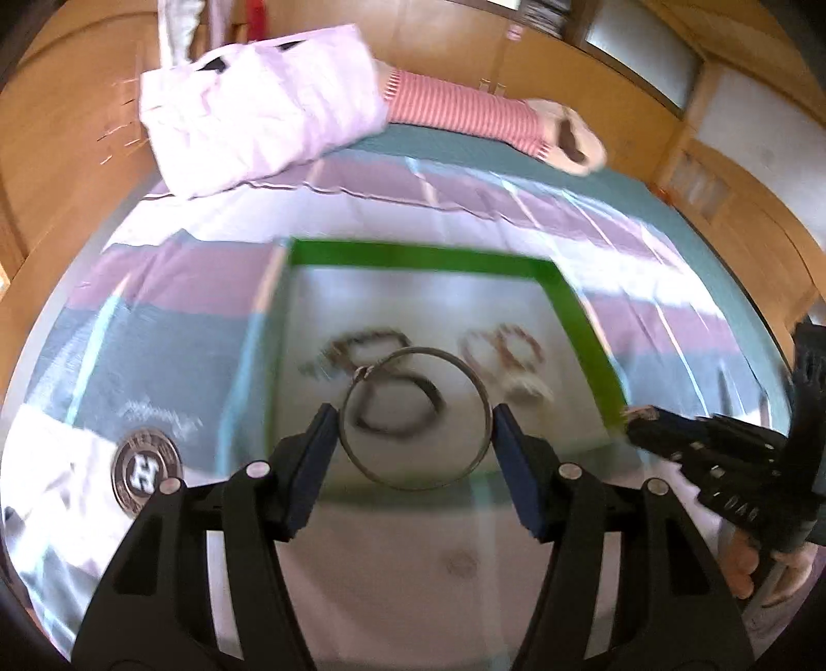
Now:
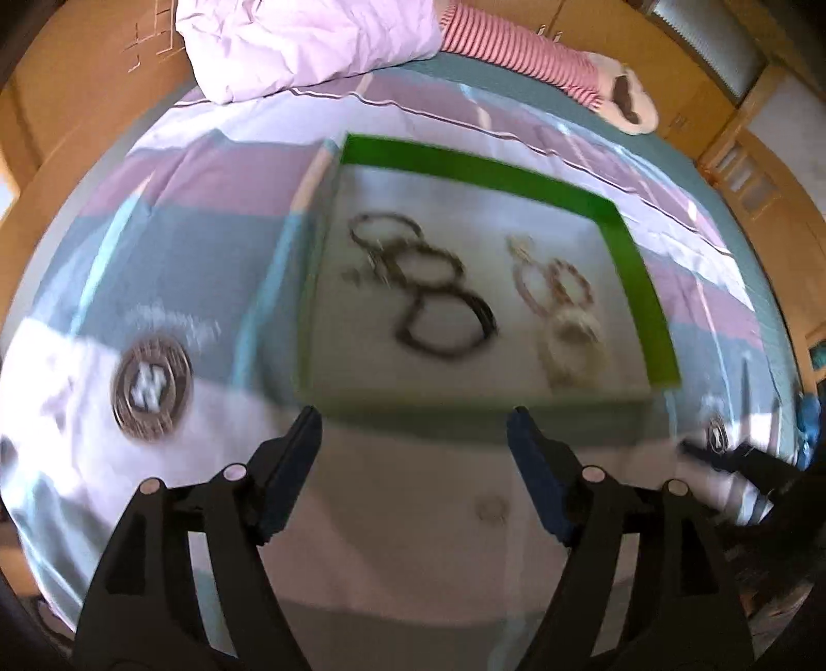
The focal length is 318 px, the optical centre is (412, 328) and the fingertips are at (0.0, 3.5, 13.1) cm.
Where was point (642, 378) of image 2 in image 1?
[598, 424]
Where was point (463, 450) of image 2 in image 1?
[425, 515]
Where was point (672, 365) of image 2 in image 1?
[624, 406]
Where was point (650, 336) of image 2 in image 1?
[600, 383]
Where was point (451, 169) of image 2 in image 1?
[395, 259]
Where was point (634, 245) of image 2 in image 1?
[577, 299]
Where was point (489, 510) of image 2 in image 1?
[458, 564]
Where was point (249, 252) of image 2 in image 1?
[220, 350]
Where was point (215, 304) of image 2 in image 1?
[194, 399]
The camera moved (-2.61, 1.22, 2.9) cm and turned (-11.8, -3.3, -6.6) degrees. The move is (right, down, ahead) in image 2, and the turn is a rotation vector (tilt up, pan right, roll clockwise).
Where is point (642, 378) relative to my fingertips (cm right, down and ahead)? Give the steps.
Same point in image 1: (598, 424)
Lens distortion: too large to triangulate
Estimated depth ≈ 22.9 cm
Right of the camera ≈ 20.8 cm
Down from the camera ≈ 4.5 cm
Offset = (right, down, depth) - fingertips = (20.8, 4.5, 22.9) - (0.0, 3.5, 13.1) = (20.8, 1.0, 9.8) cm
Between the fingers? no
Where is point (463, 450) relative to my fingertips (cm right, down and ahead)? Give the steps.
Same point in image 1: (425, 515)
Lens distortion: too large to triangulate
Estimated depth ≈ 20.5 cm
Right of the camera ≈ 3.5 cm
Down from the camera ≈ 8.4 cm
Offset = (right, down, depth) - fingertips = (3.5, 8.4, 20.5) - (0.0, 3.5, 13.1) = (3.5, 4.9, 7.4) cm
Between the fingers? no
